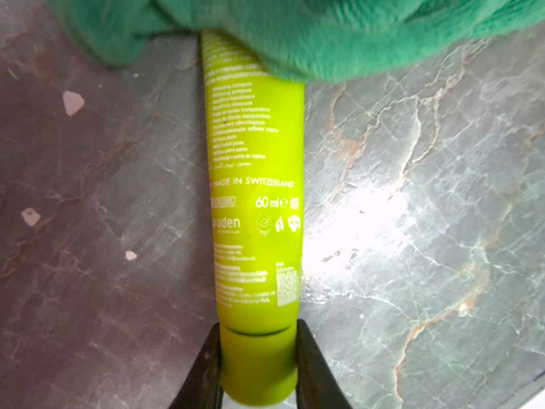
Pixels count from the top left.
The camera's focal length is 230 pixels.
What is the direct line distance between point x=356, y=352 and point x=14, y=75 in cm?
~18.7 cm
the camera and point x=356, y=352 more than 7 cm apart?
yes
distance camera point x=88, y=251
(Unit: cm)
~9.5 cm
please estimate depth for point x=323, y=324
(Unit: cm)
~11.1 cm
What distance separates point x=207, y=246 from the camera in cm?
~10.1 cm
